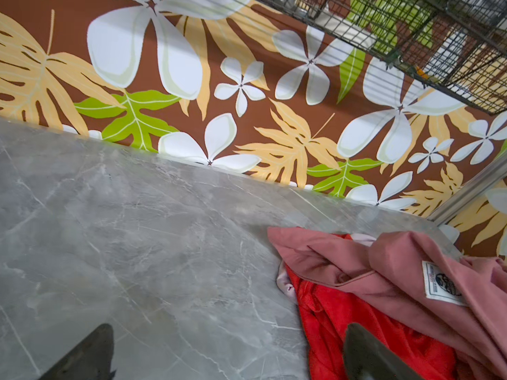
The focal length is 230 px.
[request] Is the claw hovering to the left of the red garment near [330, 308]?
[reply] yes
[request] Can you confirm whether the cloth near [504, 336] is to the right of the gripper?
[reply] yes
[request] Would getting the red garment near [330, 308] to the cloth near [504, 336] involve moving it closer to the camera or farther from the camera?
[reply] closer
